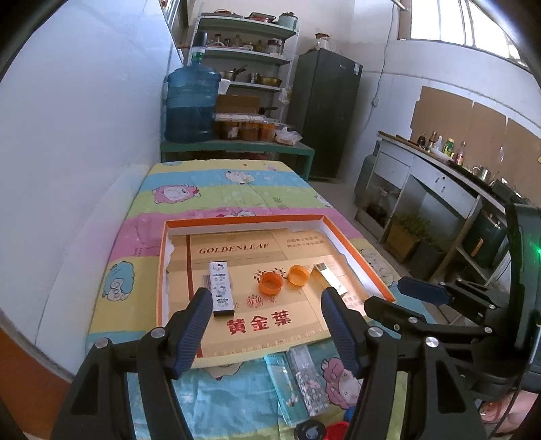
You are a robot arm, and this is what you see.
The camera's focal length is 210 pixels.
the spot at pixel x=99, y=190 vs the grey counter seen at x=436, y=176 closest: the spot at pixel x=99, y=190
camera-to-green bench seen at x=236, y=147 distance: 94.3 centimeters
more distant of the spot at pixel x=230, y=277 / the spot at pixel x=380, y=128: the spot at pixel x=380, y=128
